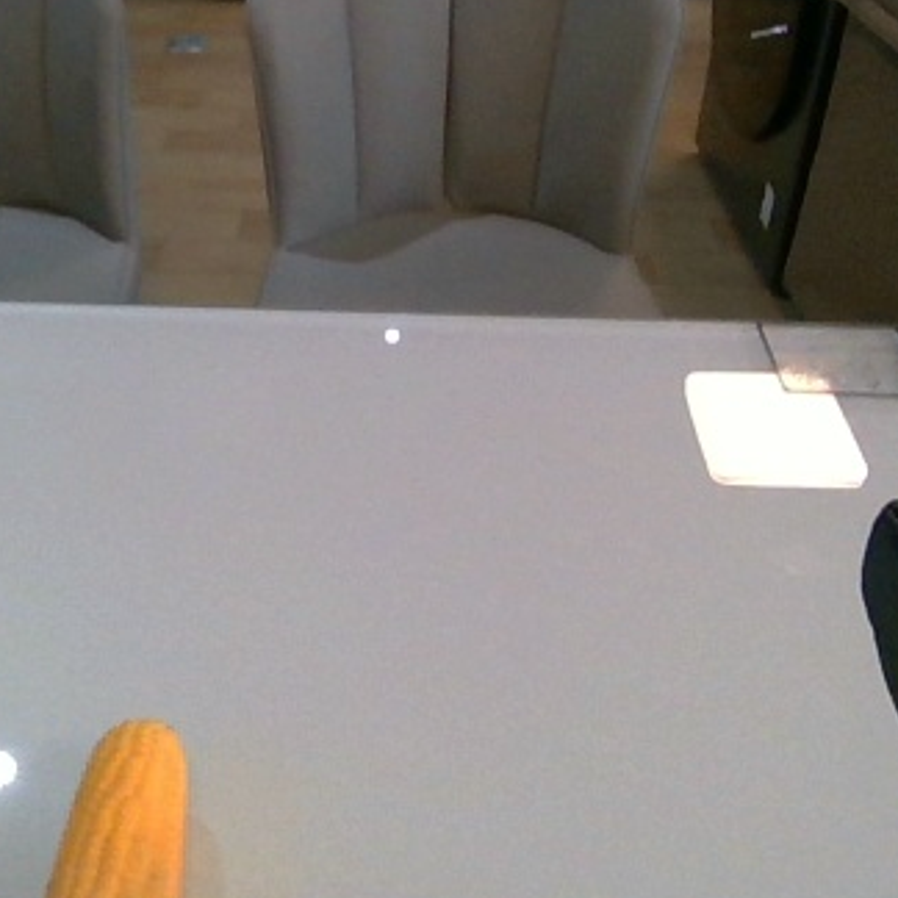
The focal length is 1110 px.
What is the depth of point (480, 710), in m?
0.492
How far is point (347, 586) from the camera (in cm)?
55.8
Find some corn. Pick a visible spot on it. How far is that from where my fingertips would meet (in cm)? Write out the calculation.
Where the fingertips would meet: at (406, 535), depth ≈ 10.0 cm
Corn: at (117, 871), depth ≈ 37.0 cm
Ahead = object depth − fingertip depth = 37.0 − 10.0 = 27.0 cm
Right of the fingertips ≈ -7.6 cm
Down from the fingertips ≈ 17.5 cm
Straight-line distance = √(ahead² + right² + down²) = √(27.0² + (-7.6)² + 17.5²) = 33.1 cm
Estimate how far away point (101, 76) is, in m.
1.234
